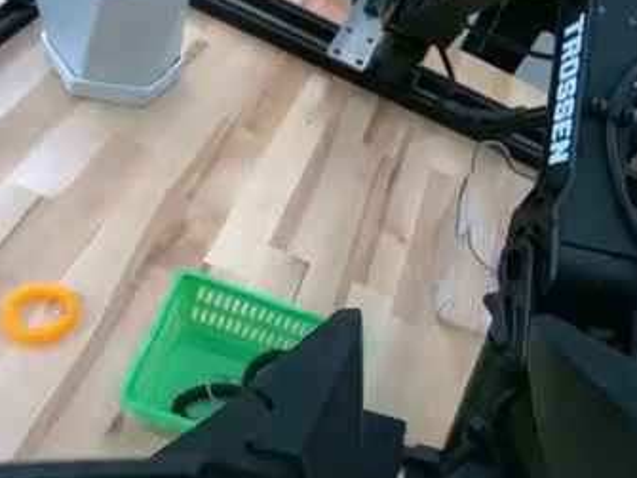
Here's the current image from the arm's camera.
The forward distance from the fingertips along the approach axis to the basket at (217, 324) is 354 millimeters.
To grasp the basket at (217, 324), the jaws have to slide left.
